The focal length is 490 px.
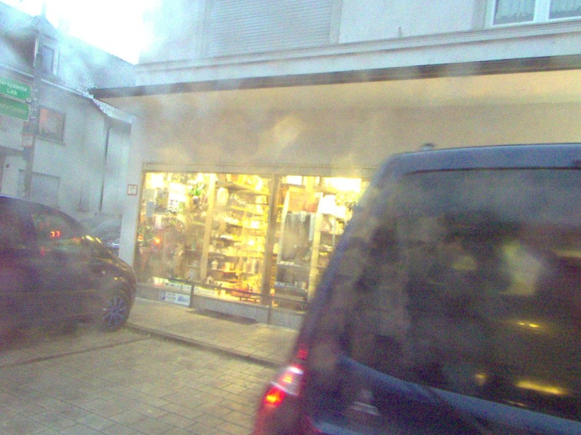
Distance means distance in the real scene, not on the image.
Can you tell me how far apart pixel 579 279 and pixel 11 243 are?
187 inches

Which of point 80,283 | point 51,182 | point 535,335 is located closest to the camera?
point 535,335

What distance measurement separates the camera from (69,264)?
5381 mm

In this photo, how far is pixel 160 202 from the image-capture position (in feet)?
30.5

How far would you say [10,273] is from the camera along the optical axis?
4572 millimetres

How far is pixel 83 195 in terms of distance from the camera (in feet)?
68.9

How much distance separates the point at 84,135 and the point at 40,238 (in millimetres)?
18033

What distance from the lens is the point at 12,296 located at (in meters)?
4.61

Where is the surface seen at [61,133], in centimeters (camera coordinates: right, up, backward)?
(-1019, 363, -2080)

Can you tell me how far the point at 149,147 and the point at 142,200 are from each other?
1.01m

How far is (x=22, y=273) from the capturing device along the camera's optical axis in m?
4.72

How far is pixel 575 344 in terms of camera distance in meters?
1.76

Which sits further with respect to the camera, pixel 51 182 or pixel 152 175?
pixel 51 182

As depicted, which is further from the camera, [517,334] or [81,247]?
[81,247]

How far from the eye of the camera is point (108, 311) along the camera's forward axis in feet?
20.0

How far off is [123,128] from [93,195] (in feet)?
10.8

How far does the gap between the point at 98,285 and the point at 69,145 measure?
16878 mm

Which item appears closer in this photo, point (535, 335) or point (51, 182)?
point (535, 335)

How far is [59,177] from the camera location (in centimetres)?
2033

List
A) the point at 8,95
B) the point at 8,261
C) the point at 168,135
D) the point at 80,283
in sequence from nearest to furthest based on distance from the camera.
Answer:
the point at 8,261
the point at 80,283
the point at 8,95
the point at 168,135

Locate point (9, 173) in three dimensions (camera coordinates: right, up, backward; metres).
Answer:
(-11.17, 1.71, -18.27)

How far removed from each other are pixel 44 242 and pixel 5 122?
3.09 meters

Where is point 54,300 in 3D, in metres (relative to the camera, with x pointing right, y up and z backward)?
(-2.66, -0.90, -5.17)
